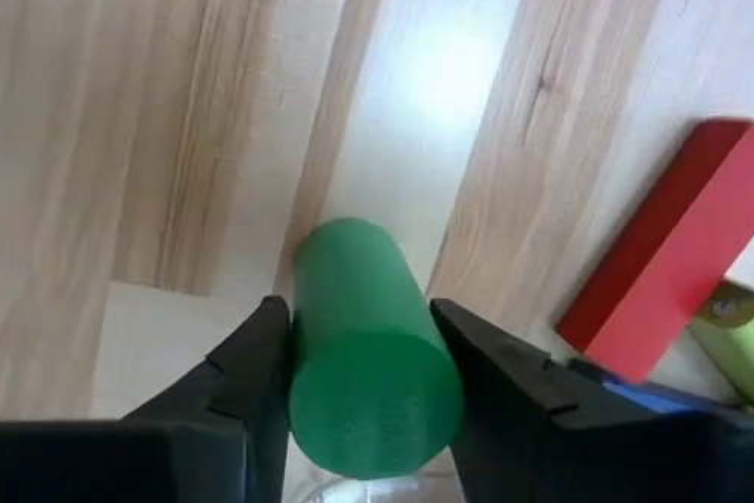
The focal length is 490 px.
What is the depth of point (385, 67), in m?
0.12
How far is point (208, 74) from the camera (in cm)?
11.9
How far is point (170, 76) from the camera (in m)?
0.12
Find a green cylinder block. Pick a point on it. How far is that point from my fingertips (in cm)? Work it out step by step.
Where the fingertips would meet: pixel (365, 317), depth ~ 10.9 cm
Green cylinder block: pixel (364, 337), depth ~ 7.7 cm
Forward = object depth - fingertip depth = 7.7 - 10.9 = -3.2 cm
Right of the fingertips ~ -0.3 cm
Down from the fingertips ~ -0.2 cm
Total distance = sqrt(forward**2 + right**2 + down**2) = sqrt((-3.2)**2 + (-0.3)**2 + (-0.2)**2) = 3.2 cm
